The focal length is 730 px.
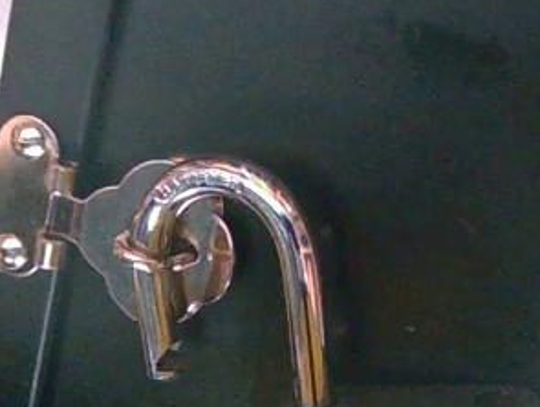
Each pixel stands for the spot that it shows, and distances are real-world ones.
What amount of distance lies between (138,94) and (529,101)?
4.9 cm

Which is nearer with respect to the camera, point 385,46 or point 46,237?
point 385,46

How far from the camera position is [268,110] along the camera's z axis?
8.9 cm

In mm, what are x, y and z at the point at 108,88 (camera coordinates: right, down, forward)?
(-20, -15, 98)

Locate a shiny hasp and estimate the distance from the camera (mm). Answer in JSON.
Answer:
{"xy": [32, 220], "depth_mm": 104}

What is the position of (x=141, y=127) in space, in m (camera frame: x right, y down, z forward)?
(-0.016, -0.010, 0.097)

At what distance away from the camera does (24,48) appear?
0.10m

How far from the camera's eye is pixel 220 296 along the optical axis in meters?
0.10

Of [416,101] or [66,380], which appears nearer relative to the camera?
[416,101]

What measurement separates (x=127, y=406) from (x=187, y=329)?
0.67 inches

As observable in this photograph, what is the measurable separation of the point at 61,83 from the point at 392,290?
1.99 inches

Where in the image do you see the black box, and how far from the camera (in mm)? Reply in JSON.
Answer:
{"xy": [414, 19], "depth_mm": 81}

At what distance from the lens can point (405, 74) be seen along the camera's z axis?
82mm

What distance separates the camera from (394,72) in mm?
83

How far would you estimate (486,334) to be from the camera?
84 mm

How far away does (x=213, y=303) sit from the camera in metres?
0.10

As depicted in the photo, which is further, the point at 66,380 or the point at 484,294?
the point at 66,380

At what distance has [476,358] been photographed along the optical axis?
85mm
